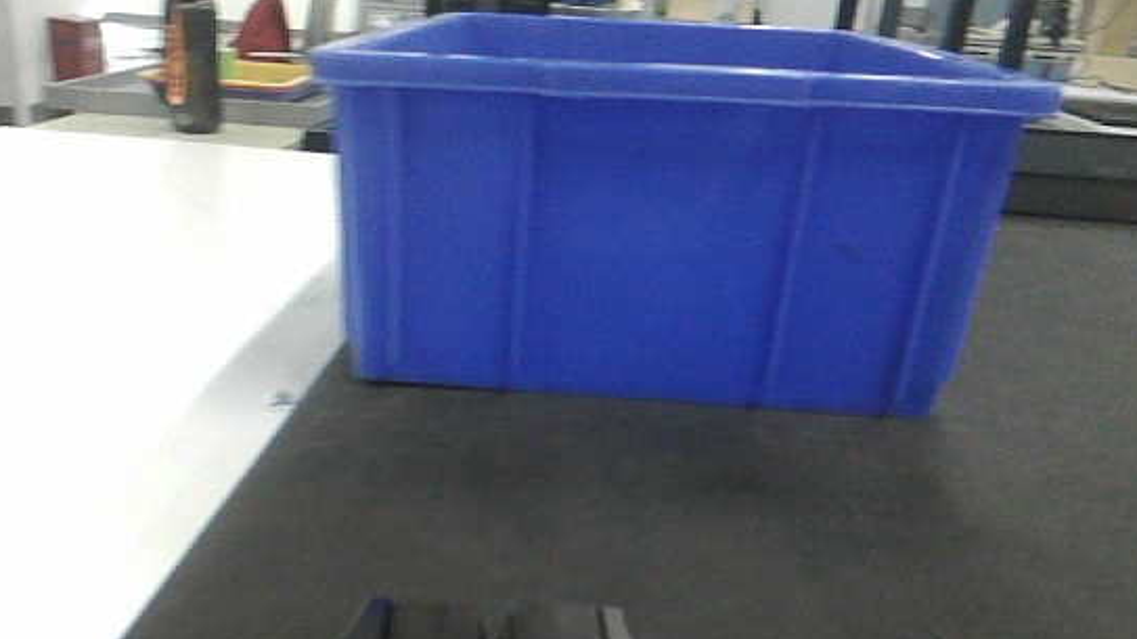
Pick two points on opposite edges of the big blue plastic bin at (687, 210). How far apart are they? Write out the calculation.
Actual size ≈ 31.5 cm
Endpoints: (341, 187), (991, 232)
Size in pixels = sqrt((991 - 341)^2 + (232 - 187)^2) = 652 px
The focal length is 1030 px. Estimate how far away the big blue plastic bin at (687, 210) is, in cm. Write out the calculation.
Depth = focal length * actual size / size in pixels = 1030 * 31.5 / 652 = 49.8 cm
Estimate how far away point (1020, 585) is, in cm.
40.0
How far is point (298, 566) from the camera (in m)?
0.396
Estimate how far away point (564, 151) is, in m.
0.493
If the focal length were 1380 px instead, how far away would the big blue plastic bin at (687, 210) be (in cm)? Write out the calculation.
Depth = focal length * actual size / size in pixels = 1380 * 31.5 / 652 = 66.7 cm
